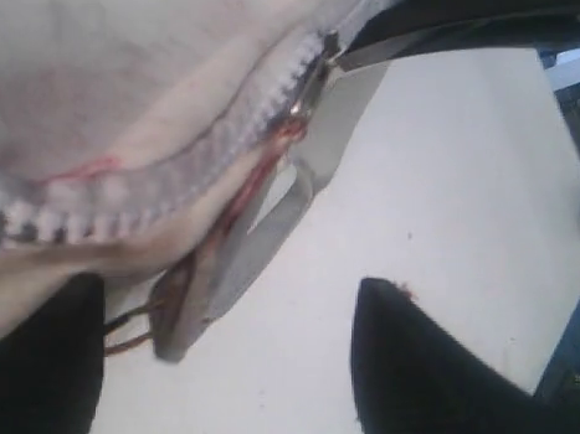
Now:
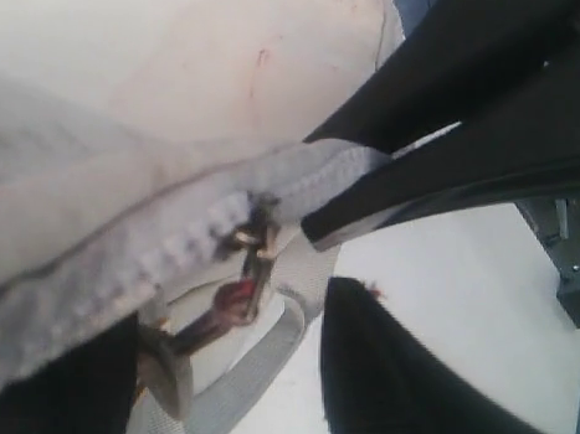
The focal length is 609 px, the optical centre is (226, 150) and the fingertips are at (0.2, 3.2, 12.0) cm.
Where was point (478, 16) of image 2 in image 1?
out of view
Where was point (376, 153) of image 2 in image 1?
out of view
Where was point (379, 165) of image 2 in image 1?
[399, 2]
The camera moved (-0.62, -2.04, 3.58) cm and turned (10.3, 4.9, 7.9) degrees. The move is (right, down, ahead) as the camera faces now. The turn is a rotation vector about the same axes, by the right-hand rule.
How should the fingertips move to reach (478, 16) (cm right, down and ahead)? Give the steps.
Same point in image 1: out of view, so can't triangulate
Depth ~ 13.7 cm
Right of the camera = (x - centre x) * depth / focal length = (478 - 226) * 13.7 / 609 = 5.7 cm
Down from the camera = (y - centre y) * depth / focal length = (16 - 150) * 13.7 / 609 = -3.0 cm
Offset = (right, down, depth) - fingertips = (5.7, -3.0, 13.7) - (0.2, 3.2, 12.0) = (5.5, -6.2, 1.7) cm
Between the fingers? no
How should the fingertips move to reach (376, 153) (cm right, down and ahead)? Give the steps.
Same point in image 1: out of view, so can't triangulate
Depth ~ 14.3 cm
Right of the camera = (x - centre x) * depth / focal length = (376 - 226) * 14.3 / 609 = 3.5 cm
Down from the camera = (y - centre y) * depth / focal length = (153 - 150) * 14.3 / 609 = 0.1 cm
Offset = (right, down, depth) - fingertips = (3.5, 0.1, 14.3) - (0.2, 3.2, 12.0) = (3.3, -3.1, 2.3) cm
Between the fingers? no
